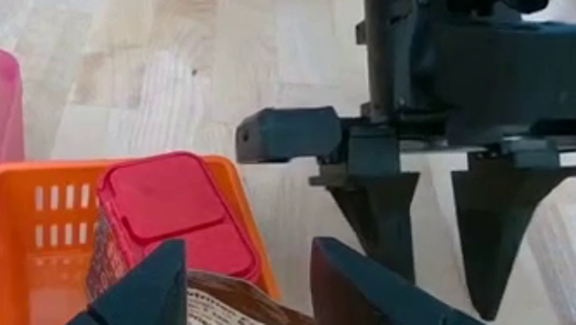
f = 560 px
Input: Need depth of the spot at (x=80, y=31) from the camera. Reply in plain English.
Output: It's 39.4 cm away.
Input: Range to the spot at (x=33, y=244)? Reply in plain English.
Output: Maybe 26.4 cm.
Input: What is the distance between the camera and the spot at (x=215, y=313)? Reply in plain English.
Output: 16.8 cm or so.
